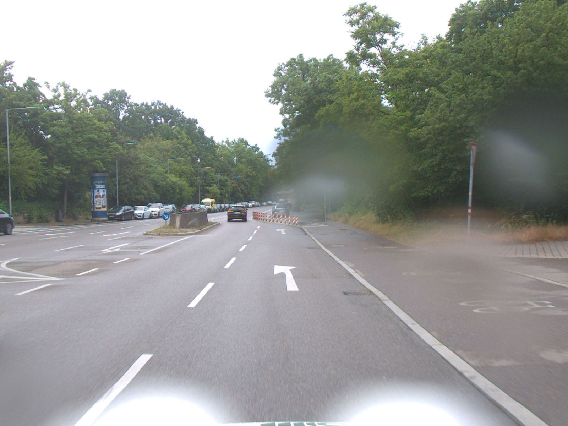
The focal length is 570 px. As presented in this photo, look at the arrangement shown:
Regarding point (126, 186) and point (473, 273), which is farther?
point (126, 186)

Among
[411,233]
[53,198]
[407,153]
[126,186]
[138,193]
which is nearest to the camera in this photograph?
[411,233]

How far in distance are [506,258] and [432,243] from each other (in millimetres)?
5715

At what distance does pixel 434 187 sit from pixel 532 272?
1251 cm

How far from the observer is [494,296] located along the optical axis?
9359 mm

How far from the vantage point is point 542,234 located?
20.4 metres

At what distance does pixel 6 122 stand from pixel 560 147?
139 ft

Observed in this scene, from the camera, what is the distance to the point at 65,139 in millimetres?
52706

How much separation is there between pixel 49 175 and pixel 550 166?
4154 cm

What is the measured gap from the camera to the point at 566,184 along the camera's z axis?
2594 centimetres

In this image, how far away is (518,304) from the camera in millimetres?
8623

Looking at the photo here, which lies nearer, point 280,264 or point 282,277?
point 282,277

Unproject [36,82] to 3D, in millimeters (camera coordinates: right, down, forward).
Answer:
(-21693, -10875, 49847)

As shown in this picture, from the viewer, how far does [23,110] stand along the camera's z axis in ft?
137

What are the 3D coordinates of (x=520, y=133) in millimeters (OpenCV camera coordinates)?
(8574, -2755, 20897)

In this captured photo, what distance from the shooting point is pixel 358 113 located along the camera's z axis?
87.5ft

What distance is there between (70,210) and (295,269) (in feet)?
146

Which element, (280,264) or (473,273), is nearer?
(473,273)

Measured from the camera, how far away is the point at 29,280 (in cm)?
1240

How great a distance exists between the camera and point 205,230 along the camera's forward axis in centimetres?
3544

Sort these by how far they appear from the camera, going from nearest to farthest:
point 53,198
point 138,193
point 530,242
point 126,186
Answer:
point 530,242
point 53,198
point 126,186
point 138,193

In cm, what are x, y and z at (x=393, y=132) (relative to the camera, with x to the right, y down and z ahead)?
(465, -327, 2443)

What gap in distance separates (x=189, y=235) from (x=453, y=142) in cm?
1486
